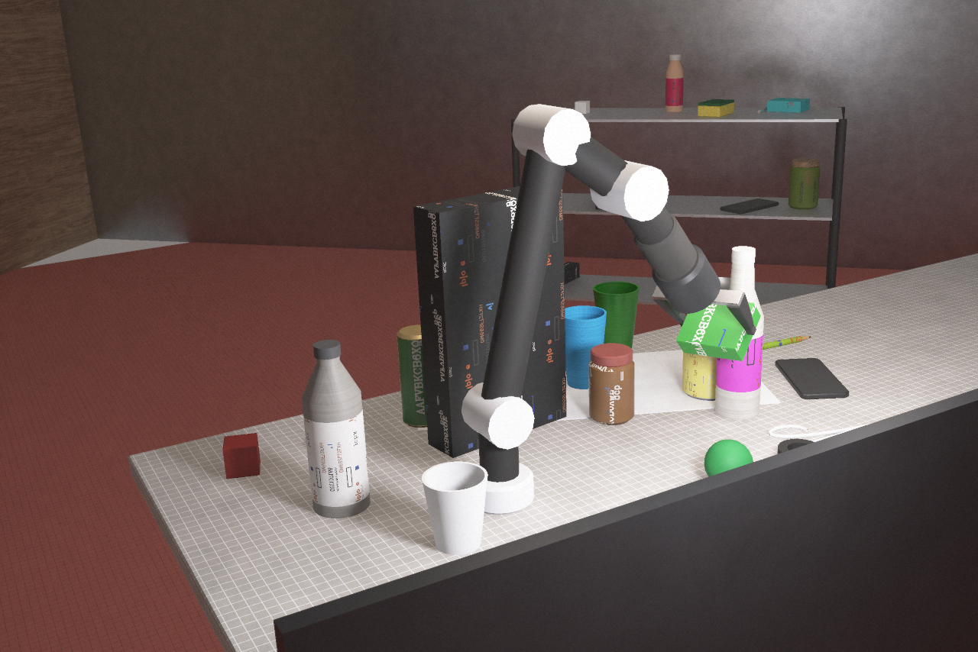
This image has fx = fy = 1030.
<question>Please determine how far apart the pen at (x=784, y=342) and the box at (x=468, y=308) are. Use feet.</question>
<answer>2</answer>
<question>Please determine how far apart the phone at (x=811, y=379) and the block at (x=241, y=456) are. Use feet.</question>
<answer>3</answer>
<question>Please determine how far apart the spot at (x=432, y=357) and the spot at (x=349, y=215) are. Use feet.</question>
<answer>14</answer>
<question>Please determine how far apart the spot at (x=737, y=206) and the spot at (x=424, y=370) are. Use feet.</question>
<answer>5</answer>
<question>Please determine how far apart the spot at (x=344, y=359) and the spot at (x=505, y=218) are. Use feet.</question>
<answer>9</answer>
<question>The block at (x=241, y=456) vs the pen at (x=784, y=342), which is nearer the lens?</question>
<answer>block</answer>
